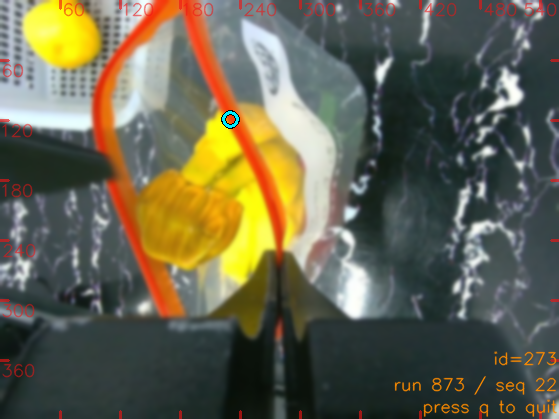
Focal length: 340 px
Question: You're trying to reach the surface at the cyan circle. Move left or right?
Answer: Left.

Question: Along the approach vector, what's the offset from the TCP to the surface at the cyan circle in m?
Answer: 0.025 metres.

